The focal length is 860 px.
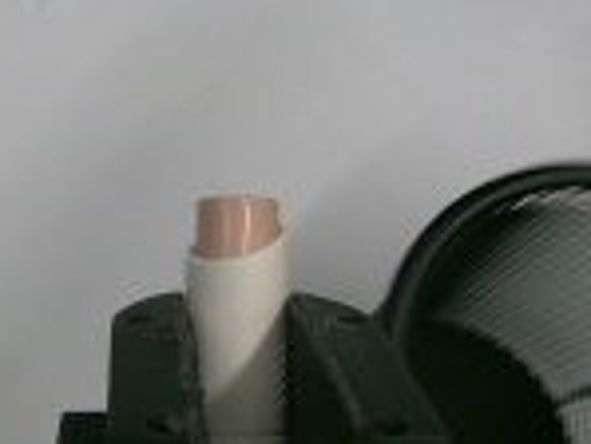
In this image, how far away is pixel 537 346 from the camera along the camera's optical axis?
0.831 feet

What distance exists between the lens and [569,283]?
226 millimetres

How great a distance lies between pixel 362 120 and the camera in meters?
0.292

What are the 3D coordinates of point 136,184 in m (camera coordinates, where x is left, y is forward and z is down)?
(0.050, 0.267, -0.012)

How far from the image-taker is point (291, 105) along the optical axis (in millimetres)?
289

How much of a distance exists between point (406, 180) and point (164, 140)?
0.257 ft

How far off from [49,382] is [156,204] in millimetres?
65

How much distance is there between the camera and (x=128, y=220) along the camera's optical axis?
26.2cm

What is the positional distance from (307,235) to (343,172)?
1.01 inches

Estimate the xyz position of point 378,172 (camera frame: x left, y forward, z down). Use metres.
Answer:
(-0.025, 0.285, -0.015)

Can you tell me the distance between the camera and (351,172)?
11.16 inches

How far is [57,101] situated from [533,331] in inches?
6.28

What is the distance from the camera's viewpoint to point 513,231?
20.9 centimetres

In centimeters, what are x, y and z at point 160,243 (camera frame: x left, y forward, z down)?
(4.1, 26.0, 0.7)

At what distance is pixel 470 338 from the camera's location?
26.1cm

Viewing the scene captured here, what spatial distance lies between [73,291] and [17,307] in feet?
0.056

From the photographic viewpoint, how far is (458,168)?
0.958ft

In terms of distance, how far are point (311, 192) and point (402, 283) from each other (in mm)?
115
